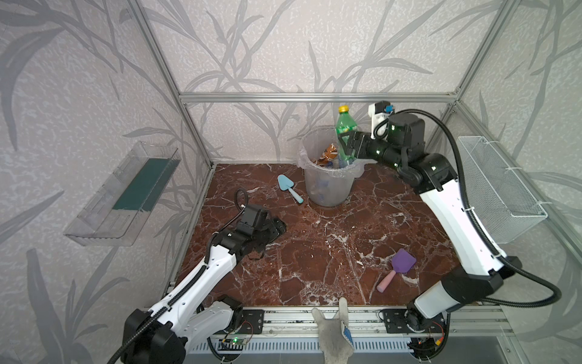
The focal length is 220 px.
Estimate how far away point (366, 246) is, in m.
0.930
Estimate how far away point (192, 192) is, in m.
1.120
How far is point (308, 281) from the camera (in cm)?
84.0
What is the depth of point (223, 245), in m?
0.538
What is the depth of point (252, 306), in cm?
79.0
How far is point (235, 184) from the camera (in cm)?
115.1
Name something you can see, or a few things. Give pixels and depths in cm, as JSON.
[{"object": "aluminium front rail", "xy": [281, 319], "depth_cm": 76.8}]
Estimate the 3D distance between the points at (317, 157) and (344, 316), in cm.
66.2
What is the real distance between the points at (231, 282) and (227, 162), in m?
0.669
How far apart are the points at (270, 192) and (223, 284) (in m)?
0.457
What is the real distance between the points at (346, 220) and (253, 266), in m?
0.444
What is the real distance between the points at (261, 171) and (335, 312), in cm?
75.1
